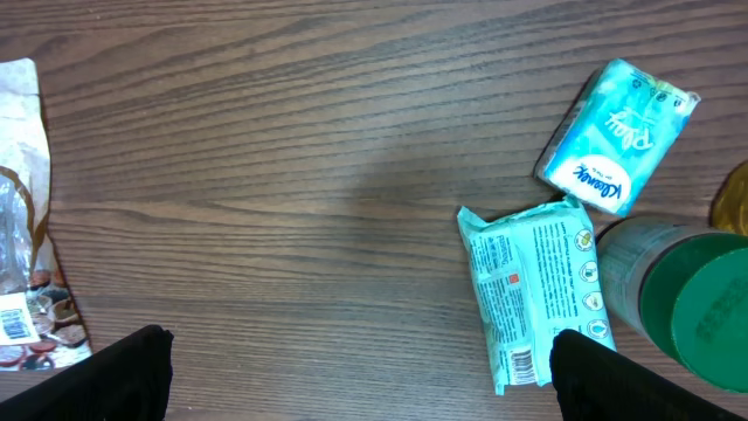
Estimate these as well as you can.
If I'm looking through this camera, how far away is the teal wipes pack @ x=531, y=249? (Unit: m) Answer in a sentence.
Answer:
The teal wipes pack @ x=531, y=249 appears at a camera distance of 0.218 m.
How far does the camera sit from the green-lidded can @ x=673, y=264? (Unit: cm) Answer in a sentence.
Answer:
In this image, the depth of the green-lidded can @ x=673, y=264 is roughly 17.0 cm.
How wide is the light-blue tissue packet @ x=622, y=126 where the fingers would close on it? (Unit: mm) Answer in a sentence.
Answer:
The light-blue tissue packet @ x=622, y=126 measures 53 mm across.
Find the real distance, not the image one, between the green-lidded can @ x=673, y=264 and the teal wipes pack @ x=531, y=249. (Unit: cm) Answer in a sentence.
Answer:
Going straight from the green-lidded can @ x=673, y=264 to the teal wipes pack @ x=531, y=249 covers 6.6 cm.
